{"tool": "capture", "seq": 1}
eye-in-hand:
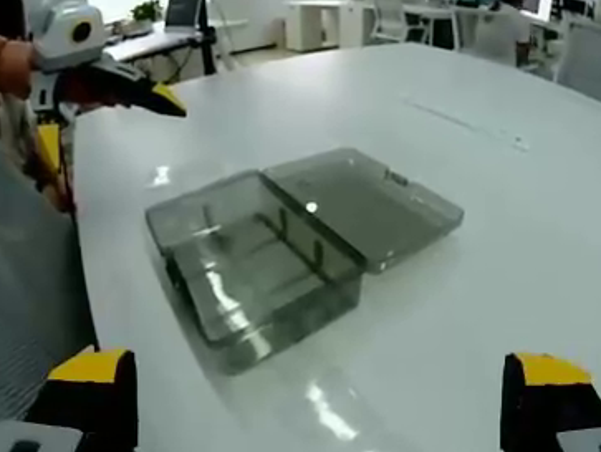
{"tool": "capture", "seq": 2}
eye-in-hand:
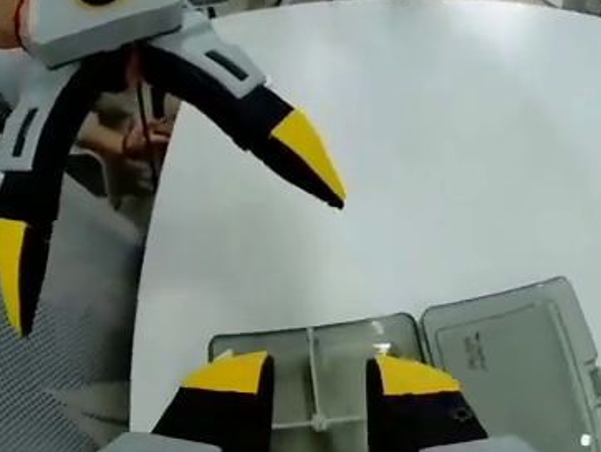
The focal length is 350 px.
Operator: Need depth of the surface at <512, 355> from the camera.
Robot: 173 millimetres.
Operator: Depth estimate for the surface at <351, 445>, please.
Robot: 179 millimetres.
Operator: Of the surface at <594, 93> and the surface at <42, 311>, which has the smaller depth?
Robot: The surface at <42, 311>.
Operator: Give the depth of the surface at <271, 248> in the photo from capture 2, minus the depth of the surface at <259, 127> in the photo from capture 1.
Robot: -265 millimetres.
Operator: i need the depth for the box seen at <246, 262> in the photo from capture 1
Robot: 298 millimetres.
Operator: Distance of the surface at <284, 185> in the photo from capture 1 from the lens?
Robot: 340 millimetres.
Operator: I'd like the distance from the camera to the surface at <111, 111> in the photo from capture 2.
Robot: 700 millimetres.
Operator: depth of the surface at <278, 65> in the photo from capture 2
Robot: 436 millimetres.
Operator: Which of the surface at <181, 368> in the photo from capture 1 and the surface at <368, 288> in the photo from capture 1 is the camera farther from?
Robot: The surface at <368, 288> in the photo from capture 1.
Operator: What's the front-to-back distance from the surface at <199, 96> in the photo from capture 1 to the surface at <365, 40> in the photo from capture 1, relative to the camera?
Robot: 2760 millimetres.
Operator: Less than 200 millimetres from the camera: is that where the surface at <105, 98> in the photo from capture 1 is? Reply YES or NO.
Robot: NO.
